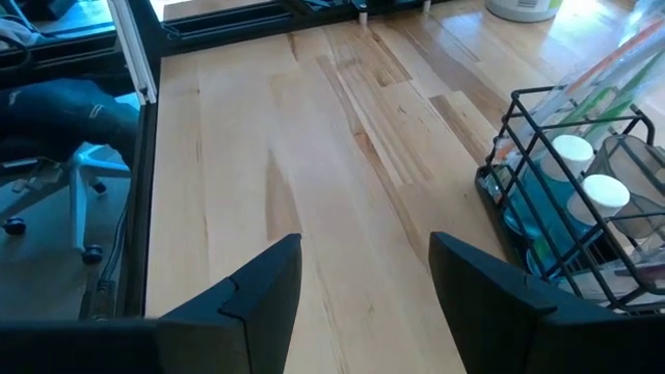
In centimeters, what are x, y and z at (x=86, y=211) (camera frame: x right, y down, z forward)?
(-99.2, 9.9, 130.5)

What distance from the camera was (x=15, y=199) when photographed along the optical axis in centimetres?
116.9

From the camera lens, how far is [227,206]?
0.31 m

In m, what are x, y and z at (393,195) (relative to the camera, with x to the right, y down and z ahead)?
(0.050, 0.009, 0.313)

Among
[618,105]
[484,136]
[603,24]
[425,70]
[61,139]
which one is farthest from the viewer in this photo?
[61,139]

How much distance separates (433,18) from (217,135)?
1.229ft

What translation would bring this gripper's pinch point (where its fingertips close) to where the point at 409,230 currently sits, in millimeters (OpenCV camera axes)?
(50, 19, 180)

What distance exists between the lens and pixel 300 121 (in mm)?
383

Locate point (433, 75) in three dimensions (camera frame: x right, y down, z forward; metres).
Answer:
(0.120, -0.141, 0.425)

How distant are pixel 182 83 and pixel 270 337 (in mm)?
449

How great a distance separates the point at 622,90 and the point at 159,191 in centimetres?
38.2

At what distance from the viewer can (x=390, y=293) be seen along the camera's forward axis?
0.839 ft

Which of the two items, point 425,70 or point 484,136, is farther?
point 425,70

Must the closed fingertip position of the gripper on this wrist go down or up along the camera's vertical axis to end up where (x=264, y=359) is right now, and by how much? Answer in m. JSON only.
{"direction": "down", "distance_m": 0.017}

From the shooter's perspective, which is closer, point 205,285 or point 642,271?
point 642,271

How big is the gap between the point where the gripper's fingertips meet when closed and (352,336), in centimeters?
15.6

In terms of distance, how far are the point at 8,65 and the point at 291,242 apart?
60.2 centimetres

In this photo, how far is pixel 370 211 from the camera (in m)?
0.30

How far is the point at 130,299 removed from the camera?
0.26 m

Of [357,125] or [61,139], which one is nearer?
[357,125]

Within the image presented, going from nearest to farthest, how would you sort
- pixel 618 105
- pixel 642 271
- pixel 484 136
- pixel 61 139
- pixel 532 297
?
pixel 532 297
pixel 642 271
pixel 618 105
pixel 484 136
pixel 61 139

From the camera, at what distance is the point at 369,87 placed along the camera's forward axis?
41.5 centimetres

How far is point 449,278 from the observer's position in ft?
0.29

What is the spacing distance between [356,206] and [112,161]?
1.36 metres

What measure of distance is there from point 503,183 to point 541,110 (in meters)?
0.07

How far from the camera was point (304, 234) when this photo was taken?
0.29 meters

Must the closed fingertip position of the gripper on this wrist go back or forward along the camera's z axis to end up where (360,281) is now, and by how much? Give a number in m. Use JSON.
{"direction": "forward", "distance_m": 0.154}
